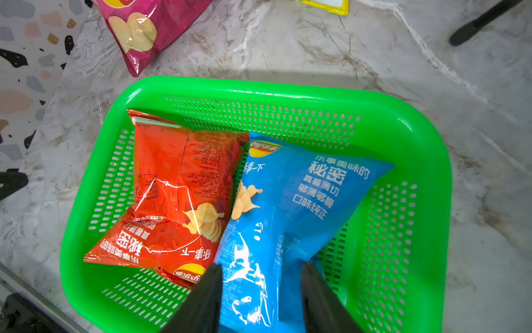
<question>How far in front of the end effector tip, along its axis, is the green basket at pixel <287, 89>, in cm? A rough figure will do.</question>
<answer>14cm</answer>
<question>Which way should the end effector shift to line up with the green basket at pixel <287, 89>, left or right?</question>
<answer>Right</answer>
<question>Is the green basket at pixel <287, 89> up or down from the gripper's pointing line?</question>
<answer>Up</answer>
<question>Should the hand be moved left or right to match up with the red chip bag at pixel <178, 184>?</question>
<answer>Left</answer>
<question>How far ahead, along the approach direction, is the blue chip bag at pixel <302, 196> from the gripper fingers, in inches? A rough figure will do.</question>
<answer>3in</answer>
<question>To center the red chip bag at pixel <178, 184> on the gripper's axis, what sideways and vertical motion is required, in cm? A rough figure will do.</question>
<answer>10cm left, 3cm down</answer>
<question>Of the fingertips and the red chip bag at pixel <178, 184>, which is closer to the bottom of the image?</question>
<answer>The fingertips</answer>
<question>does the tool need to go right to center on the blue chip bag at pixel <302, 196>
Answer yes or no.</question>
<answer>Yes</answer>
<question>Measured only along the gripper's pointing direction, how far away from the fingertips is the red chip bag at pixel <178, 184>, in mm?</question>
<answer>118mm</answer>
